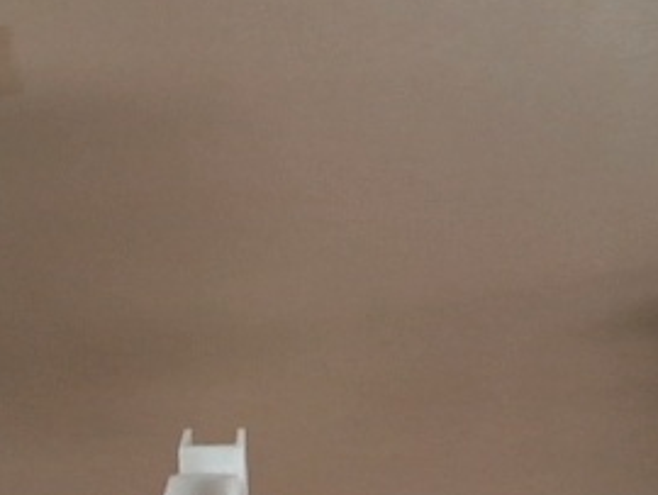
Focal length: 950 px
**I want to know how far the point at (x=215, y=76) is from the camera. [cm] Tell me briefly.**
It's about 43.1 cm away.

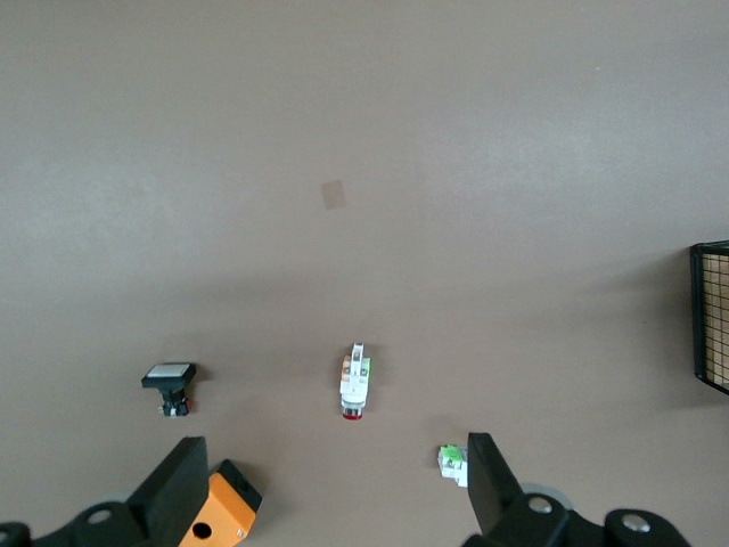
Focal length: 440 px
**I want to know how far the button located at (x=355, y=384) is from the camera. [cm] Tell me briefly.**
It's about 48.5 cm away.

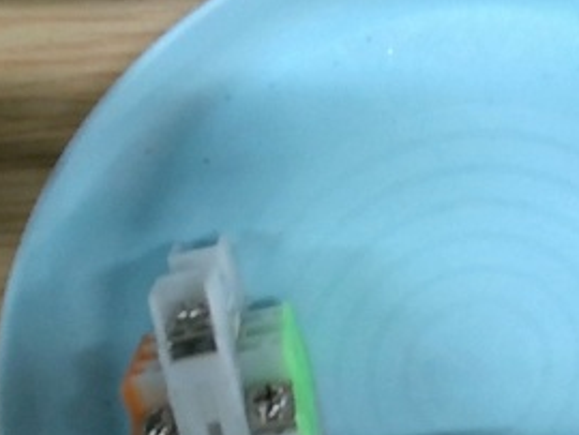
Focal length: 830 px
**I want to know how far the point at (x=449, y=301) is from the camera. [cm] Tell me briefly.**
It's about 17.1 cm away.

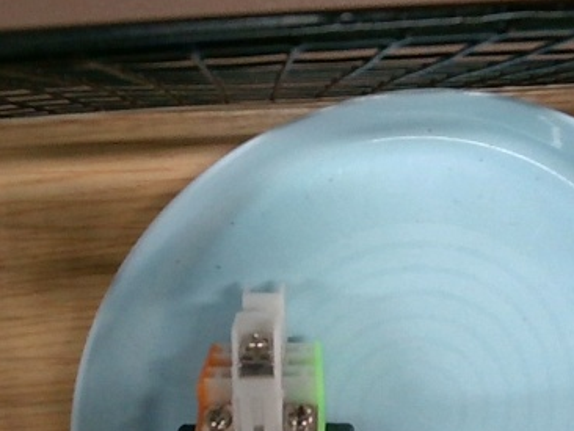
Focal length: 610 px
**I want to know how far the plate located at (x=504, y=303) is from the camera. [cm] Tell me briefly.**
It's about 17.4 cm away.

